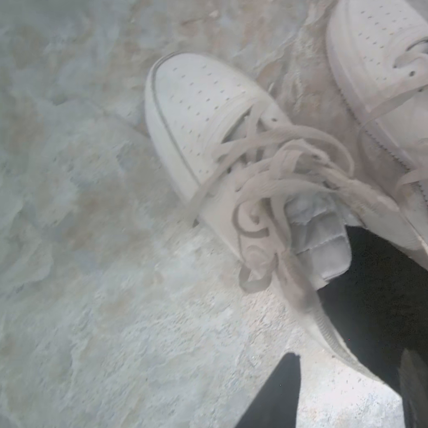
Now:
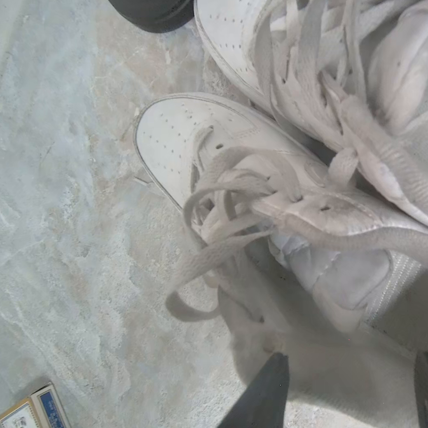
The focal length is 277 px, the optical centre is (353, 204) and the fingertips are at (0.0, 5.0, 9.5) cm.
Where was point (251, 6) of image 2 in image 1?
[403, 31]
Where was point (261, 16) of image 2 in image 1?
[416, 44]
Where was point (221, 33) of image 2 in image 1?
[367, 28]
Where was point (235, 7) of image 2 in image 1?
[388, 22]
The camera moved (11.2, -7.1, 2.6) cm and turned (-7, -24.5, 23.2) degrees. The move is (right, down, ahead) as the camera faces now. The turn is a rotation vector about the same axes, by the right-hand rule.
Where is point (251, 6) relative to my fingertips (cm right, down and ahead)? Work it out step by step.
In image 1: (403, 31)
Lens distortion: small
Corrected for the turn = (403, 31) rotated by (7, 24.5, -23.2) degrees = (447, -82)
Parallax in x = 447 - 251 = 196 px
Pixels from centre = 447 - 353 = 94 px
Depth = (focal length * move right - pixels from centre * move ahead) / parallax = (277 * 11.2 - 94 * 2.6) / 196 = (3102.4 - 244.4) / 196 = 2858 / 196 = 14.6 cm
Right of the camera: about -5.4 cm
Down from the camera: about -9.8 cm
From the fingertips = (right, down, depth) - fingertips = (-5.4, -9.8, 14.6) - (0.0, 5.0, 9.5) = (-5.4, -14.8, 5.1) cm
Would the fingertips close on that exact spot? no
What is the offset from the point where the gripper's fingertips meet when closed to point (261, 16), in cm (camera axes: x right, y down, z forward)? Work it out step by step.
In image 1: (416, 44)
Lens distortion: small
Corrected for the turn = (416, 44) rotated by (7, 24.5, -23.2) degrees = (470, -79)
Parallax in x = 470 - 261 = 209 px
Pixels from centre = 470 - 353 = 117 px
Depth = (focal length * move right - pixels from centre * move ahead) / parallax = (277 * 11.2 - 117 * 2.6) / 209 = (3102.4 - 304.2) / 209 = 2798.2 / 209 = 13.4 cm
Right of the camera: about -4.5 cm
Down from the camera: about -8.6 cm
From the fingertips = (right, down, depth) - fingertips = (-4.5, -8.6, 13.4) - (0.0, 5.0, 9.5) = (-4.5, -13.6, 3.9) cm
Would the fingertips close on that exact spot? no
